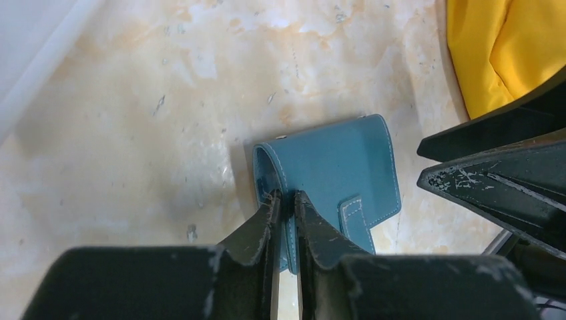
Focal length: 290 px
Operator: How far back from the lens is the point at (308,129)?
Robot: 0.186 m or so.
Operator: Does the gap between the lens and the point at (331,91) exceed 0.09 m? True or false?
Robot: True
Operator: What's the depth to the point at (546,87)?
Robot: I'd estimate 0.181 m.
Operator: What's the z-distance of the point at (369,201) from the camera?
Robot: That's 0.184 m.
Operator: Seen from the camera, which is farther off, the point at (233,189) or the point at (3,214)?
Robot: Probably the point at (233,189).
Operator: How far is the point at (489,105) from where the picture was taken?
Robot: That's 0.277 m.
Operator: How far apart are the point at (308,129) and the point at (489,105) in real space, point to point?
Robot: My estimate is 0.207 m.
